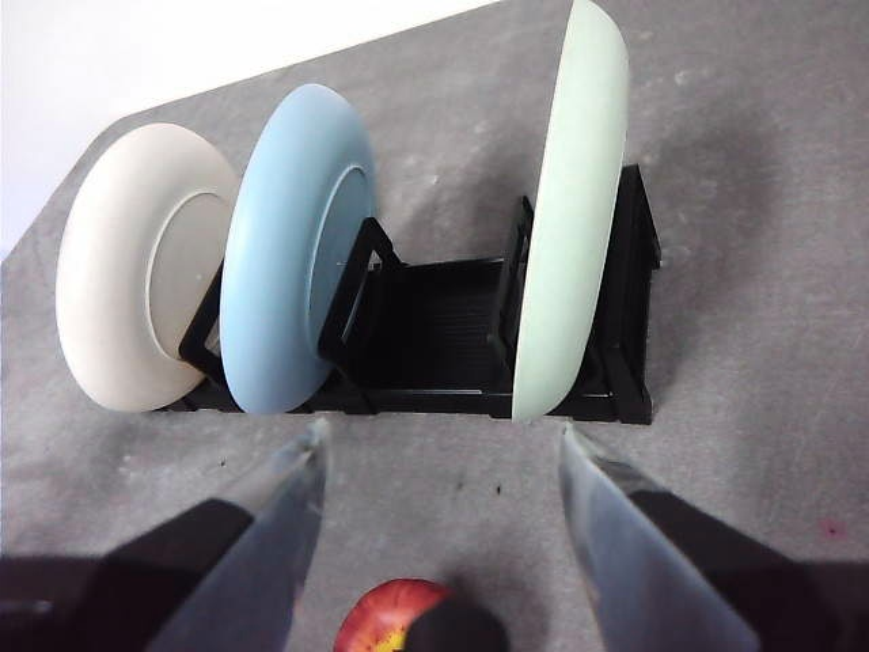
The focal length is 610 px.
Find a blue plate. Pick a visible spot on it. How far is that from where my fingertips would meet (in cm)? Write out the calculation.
Where the fingertips would meet: pixel (444, 442), depth: about 13.4 cm
Blue plate: pixel (306, 196), depth: about 29.7 cm
Ahead = object depth - fingertip depth = 29.7 - 13.4 = 16.3 cm
Right of the fingertips: about -6.7 cm
Down from the fingertips: about -8.8 cm
Total distance = sqrt(ahead^2 + right^2 + down^2) = sqrt(16.3^2 + (-6.7)^2 + (-8.8)^2) = 19.7 cm
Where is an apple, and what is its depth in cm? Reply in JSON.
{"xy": [375, 625], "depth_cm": 26.4}
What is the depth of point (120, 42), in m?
0.80
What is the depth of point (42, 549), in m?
0.47
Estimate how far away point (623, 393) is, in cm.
30.8
